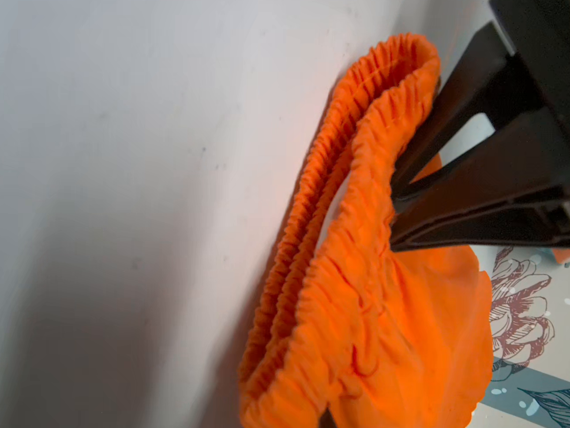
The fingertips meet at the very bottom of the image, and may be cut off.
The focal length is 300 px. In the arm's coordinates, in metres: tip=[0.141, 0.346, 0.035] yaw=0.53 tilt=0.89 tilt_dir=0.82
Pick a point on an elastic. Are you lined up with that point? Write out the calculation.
Elastic: at (321, 262)
Going straight down, the gripper lands at: (235, 381)
Offset right in the picture ≈ 0.013 m
Offset up in the picture ≈ 0.047 m
Picture right, in the arm's axes = (cos(yaw), sin(yaw)) = (cos(0.53), sin(0.53)) = (0.863, 0.506)
Picture up, in the arm's axes = (-sin(yaw), cos(yaw)) = (-0.506, 0.863)
Move = offset right · picture right + offset up · picture up = 0.013 · (0.863, 0.506) + 0.047 · (-0.506, 0.863) = (-0.013, 0.047) m
Goal = tip + move = (0.141, 0.346) + (-0.013, 0.047) = (0.128, 0.393) m
Distance to move = √((-0.013)² + 0.047²) = 0.049 m
Lined up (within 0.02 m)? 0.049 ≥ 0.02, so no
